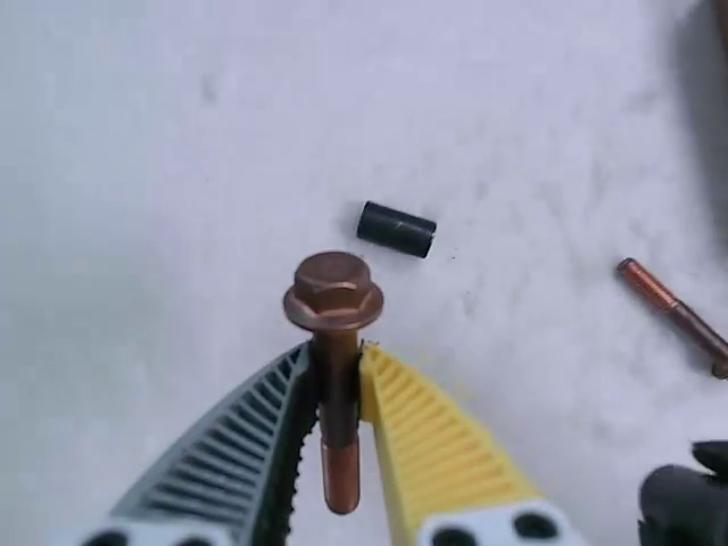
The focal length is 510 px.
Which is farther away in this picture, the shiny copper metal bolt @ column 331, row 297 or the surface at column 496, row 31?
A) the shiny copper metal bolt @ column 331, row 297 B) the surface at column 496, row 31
B
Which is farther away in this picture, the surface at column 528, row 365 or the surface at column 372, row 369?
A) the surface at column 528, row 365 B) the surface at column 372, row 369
A
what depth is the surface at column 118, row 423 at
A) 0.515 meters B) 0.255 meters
B
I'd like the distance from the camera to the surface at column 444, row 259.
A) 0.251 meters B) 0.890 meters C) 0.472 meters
A
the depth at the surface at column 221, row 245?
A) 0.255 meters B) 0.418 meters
A
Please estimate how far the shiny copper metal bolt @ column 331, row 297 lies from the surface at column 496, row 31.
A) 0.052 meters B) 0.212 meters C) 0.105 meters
B
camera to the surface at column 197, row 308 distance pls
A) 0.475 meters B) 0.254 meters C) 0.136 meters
B
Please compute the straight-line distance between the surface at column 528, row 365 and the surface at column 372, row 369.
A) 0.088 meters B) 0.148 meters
B
